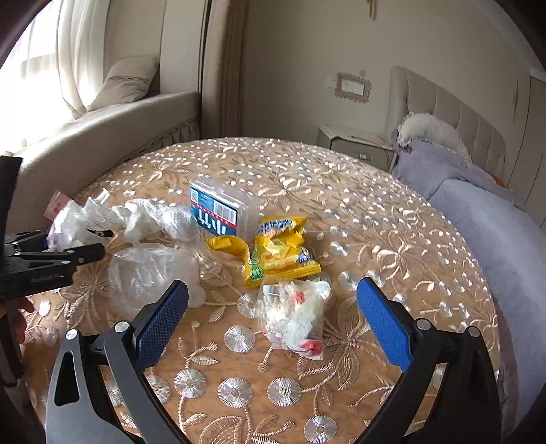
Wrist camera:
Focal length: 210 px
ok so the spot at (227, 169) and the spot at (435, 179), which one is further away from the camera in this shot the spot at (435, 179)
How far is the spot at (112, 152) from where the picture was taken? 38.5 cm
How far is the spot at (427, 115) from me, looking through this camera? 104.7 cm
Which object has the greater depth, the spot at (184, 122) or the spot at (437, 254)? the spot at (184, 122)
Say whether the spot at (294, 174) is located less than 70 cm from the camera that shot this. yes
